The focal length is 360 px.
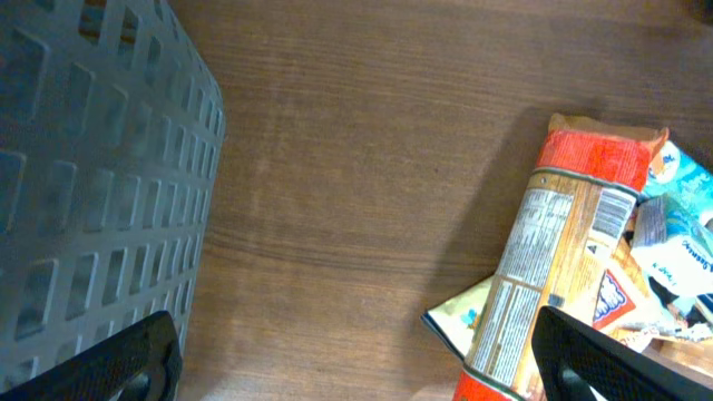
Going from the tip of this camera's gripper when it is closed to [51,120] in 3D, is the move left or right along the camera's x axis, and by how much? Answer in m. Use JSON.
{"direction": "left", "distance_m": 0.105}

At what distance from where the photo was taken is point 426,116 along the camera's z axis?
35.0 centimetres

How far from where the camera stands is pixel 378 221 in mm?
344

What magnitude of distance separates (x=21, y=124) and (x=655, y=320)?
392 millimetres

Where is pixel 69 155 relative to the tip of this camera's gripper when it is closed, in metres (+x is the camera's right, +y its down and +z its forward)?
(-0.108, -0.051, 0.040)

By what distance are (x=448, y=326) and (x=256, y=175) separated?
0.228 metres

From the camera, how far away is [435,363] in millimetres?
337

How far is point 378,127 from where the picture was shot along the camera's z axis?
0.350 m

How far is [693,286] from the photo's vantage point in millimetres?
275

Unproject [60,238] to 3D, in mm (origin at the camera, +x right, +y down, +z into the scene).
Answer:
(-114, 14, 137)

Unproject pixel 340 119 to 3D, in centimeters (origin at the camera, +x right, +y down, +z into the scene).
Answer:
(-1.7, -7.9, 35.0)

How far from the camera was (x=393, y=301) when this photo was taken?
34.0cm

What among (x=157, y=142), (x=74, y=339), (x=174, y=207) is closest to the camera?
(x=74, y=339)

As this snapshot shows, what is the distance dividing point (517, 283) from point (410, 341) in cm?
11.3

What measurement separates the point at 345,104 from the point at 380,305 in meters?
0.195

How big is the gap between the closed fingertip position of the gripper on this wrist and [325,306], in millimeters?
254

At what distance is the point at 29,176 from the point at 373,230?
259 millimetres

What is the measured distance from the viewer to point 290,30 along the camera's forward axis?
0.356 metres

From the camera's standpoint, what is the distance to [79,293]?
0.153 meters

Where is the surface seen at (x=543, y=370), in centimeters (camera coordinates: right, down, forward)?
(4.7, 4.3, 9.1)

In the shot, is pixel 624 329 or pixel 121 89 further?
pixel 624 329

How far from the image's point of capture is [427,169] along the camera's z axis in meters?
0.347

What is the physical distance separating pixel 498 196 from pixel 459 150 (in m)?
0.057

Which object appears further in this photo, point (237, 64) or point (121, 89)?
point (237, 64)

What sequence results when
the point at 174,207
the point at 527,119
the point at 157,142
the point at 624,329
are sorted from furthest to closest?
the point at 527,119
the point at 624,329
the point at 174,207
the point at 157,142

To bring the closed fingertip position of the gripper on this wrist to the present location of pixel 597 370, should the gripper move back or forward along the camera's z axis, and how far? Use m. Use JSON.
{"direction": "back", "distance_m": 0.025}

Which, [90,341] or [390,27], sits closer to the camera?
[90,341]
